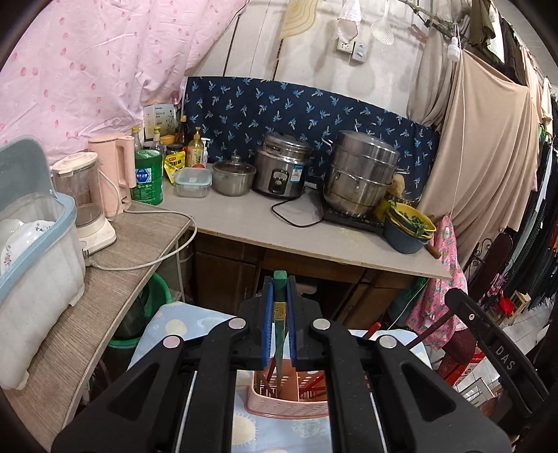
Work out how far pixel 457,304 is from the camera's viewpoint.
The depth is 13.1 centimeters.
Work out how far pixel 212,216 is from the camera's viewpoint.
The depth is 70.5 centimeters.
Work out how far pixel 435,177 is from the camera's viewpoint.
The depth is 91.5 centimeters.
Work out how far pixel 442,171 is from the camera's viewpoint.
The depth is 88.7 centimeters.
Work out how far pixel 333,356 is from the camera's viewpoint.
The depth is 5.8 centimeters.
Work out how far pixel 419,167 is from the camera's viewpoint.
The depth is 95.1 centimeters.
